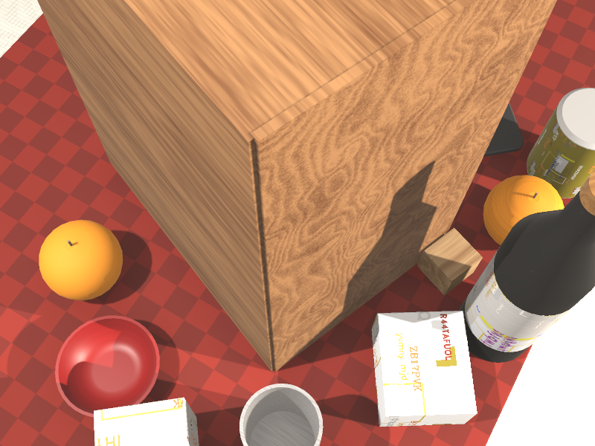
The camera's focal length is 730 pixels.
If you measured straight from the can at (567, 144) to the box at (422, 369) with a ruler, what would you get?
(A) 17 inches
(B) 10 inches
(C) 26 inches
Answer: B
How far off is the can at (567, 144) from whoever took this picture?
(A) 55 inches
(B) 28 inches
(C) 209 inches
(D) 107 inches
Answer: B
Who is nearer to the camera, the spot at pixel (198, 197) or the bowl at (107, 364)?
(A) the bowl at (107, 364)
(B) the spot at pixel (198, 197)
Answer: B
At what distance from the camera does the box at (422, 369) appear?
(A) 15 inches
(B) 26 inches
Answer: B
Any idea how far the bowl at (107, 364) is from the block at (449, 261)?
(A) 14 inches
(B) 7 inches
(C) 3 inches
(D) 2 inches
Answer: A
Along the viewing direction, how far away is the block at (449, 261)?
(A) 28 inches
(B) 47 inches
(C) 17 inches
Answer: A
